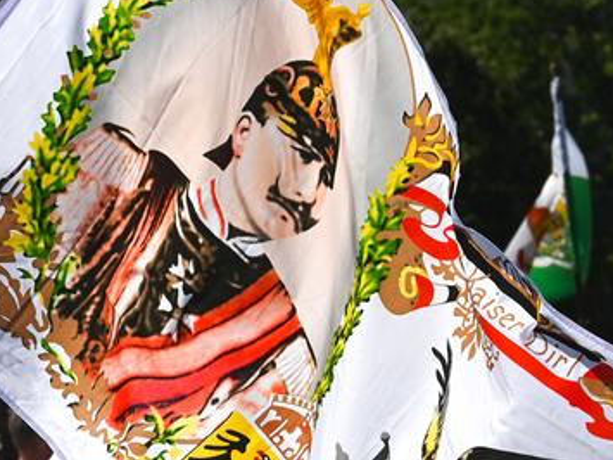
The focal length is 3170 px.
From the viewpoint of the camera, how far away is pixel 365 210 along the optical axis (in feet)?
20.0

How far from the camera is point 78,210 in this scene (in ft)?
20.0

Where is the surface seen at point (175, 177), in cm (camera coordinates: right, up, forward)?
(-26, 10, 617)

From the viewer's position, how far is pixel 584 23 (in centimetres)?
6674

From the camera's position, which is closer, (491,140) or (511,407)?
(511,407)

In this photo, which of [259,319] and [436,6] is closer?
[259,319]

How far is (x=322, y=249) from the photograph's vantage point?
20.0 feet

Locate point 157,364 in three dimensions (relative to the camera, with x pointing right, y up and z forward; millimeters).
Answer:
(-284, -256, 6056)

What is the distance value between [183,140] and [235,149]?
0.34 feet

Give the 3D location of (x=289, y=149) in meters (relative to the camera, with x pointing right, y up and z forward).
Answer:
(-0.03, 0.16, 6.19)

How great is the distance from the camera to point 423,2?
224 ft

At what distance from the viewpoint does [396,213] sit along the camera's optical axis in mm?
6063

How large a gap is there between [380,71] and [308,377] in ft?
2.00

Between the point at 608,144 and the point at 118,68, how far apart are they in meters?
62.3

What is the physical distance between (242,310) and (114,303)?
25cm

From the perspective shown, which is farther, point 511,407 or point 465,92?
point 465,92

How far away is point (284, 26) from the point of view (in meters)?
6.22

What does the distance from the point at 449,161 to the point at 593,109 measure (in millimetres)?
61907

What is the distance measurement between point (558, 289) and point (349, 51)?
12363 millimetres

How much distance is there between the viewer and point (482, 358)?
599 cm

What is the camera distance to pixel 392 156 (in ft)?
19.9
